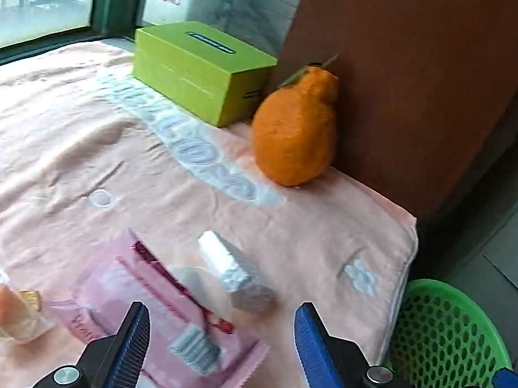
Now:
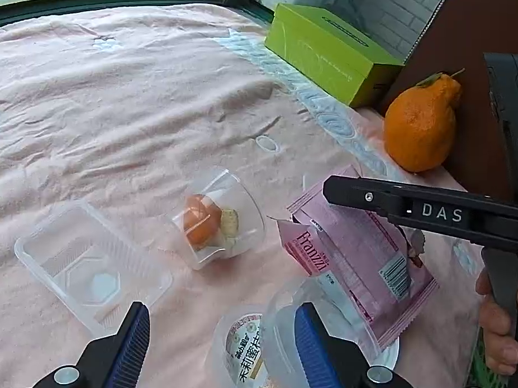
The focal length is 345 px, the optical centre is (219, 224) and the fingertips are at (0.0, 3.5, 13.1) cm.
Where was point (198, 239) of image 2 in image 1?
out of view
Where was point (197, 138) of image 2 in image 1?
[23, 212]
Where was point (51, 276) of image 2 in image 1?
out of view
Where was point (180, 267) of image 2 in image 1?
out of view
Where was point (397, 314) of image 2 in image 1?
[211, 386]
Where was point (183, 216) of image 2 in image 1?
out of view
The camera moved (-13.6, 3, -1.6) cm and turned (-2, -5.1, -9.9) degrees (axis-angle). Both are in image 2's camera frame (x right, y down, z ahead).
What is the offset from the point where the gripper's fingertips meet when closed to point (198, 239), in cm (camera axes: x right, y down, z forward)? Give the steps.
Same point in image 1: out of view, so can't triangulate
Depth by eye ≈ 22.4 cm
Right of the camera = (x - centre x) · depth / focal length = (198 - 219) · 22.4 / 345 = -1.4 cm
Down from the camera = (y - centre y) · depth / focal length = (239 - 224) · 22.4 / 345 = 1.0 cm
Offset = (right, down, depth) - fingertips = (-1.4, 1.0, 22.4) - (0.0, 3.5, 13.1) = (-1.4, -2.5, 9.3) cm
Is that point where the fingertips would close? no
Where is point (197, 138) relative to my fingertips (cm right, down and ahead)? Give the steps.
Same point in image 1: (23, 212)
Lens distortion: too large to triangulate
Depth by eye ≈ 32.7 cm
Right of the camera = (x - centre x) · depth / focal length = (197 - 219) · 32.7 / 345 = -2.1 cm
Down from the camera = (y - centre y) · depth / focal length = (138 - 224) · 32.7 / 345 = -8.2 cm
Offset = (right, down, depth) - fingertips = (-2.1, -8.2, 32.7) - (0.0, 3.5, 13.1) = (-2.1, -11.7, 19.6) cm
Is that point where the fingertips would close? no
